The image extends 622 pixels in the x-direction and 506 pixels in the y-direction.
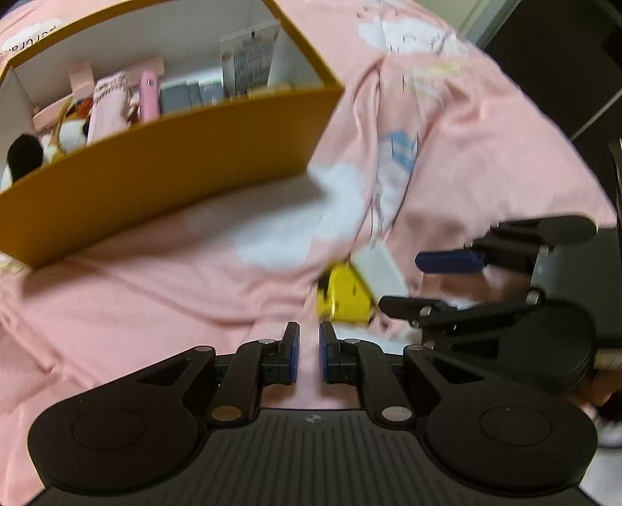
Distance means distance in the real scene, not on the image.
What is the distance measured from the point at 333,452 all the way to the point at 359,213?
0.676 feet

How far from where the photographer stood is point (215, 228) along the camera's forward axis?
0.203 m

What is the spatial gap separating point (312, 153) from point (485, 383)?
206 millimetres

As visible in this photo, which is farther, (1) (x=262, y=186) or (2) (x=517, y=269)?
(1) (x=262, y=186)

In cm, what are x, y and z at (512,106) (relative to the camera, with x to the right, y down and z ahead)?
(20.5, -16.0, 22.1)

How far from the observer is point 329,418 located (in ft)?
0.194

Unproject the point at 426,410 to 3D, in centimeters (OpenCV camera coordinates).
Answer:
(3.1, 4.3, 7.1)

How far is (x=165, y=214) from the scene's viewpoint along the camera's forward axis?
19.8cm

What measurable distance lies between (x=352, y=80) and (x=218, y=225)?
22.0cm

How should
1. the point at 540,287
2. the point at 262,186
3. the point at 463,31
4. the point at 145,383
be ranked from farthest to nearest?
the point at 463,31 > the point at 262,186 > the point at 540,287 > the point at 145,383

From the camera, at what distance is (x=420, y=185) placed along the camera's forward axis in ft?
0.721

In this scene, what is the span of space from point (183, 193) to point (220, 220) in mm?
34

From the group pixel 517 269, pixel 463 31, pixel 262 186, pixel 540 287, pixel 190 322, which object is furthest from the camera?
pixel 463 31

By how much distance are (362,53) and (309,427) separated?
39.7 centimetres

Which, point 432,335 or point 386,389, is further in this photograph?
point 432,335

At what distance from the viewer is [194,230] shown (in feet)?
0.649

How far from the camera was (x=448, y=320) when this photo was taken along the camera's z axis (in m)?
0.125

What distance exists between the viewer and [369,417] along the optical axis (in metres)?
0.060

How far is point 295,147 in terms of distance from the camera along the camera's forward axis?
20.5 centimetres

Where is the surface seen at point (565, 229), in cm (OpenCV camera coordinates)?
(13.9, -1.7, 11.7)

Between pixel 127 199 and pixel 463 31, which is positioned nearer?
pixel 127 199

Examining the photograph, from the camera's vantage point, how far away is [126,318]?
0.530 ft

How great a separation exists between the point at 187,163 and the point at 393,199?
0.162m
